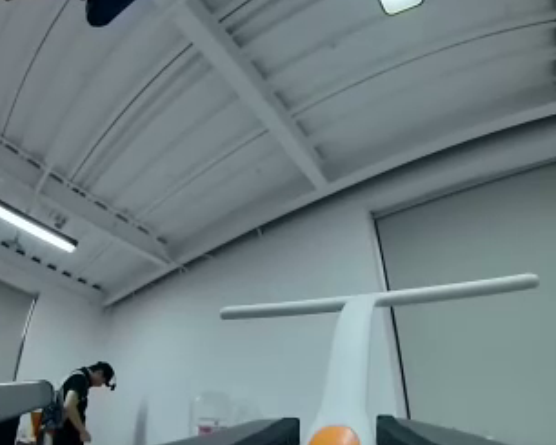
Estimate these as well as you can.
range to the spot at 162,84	1.68m
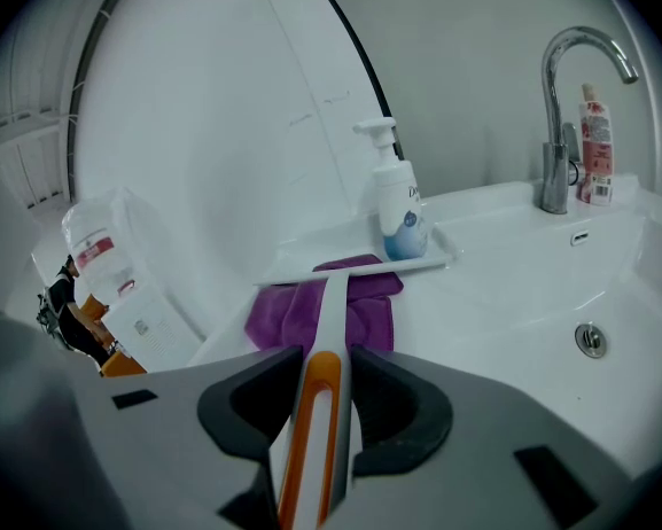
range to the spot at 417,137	0.37m
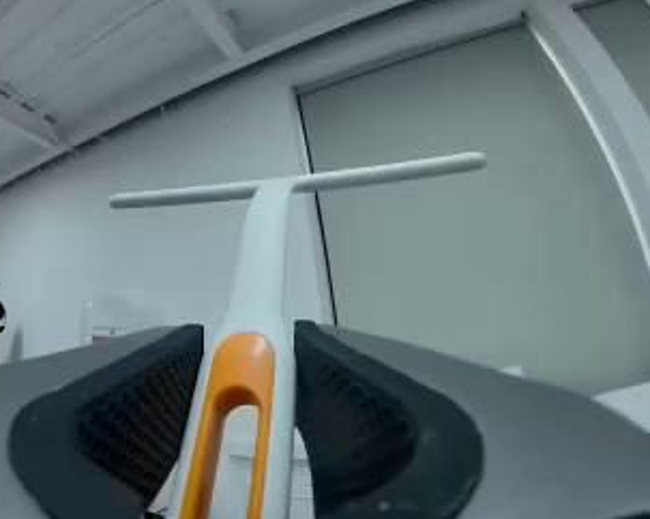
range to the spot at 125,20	1.29m
